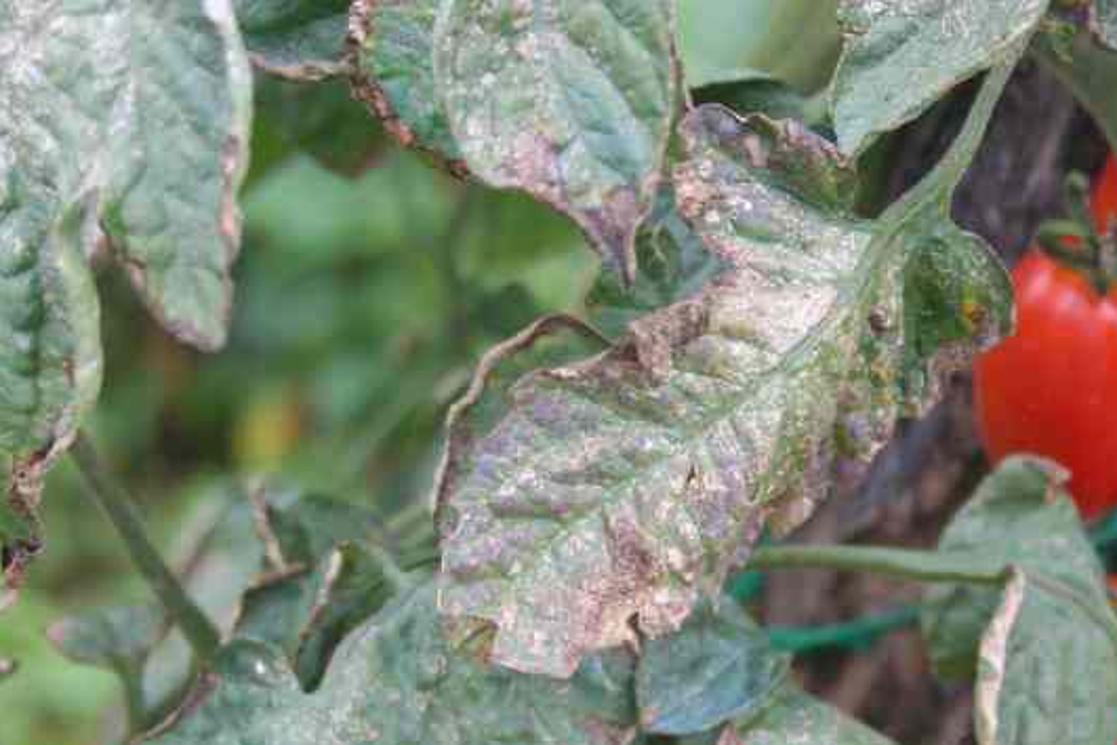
Prompt: Can you tell me which is farther away, the branch at (146, 552) or the diseased leaf at (712, 403)?
Response: the branch

Prompt: How far into the scene is the plant stem at (880, 562), counting from the camera? No need to be exact.
Response: 0.54 m

Prompt: Depth of point (926, 15) from the viewer? No need to be exact.
Response: 0.46 m

Prompt: What is the true 3D distance from the plant stem at (880, 562) to the diseased leaf at (712, 403)? No need to be exact.
Response: 0.09 m

Prompt: how far away is point (1073, 259) from the camera in this shot
No need to be exact.
Response: 0.58 m

Prompt: Please tell me whether point (301, 703) or point (131, 76) is farther from the camera.
Response: point (301, 703)

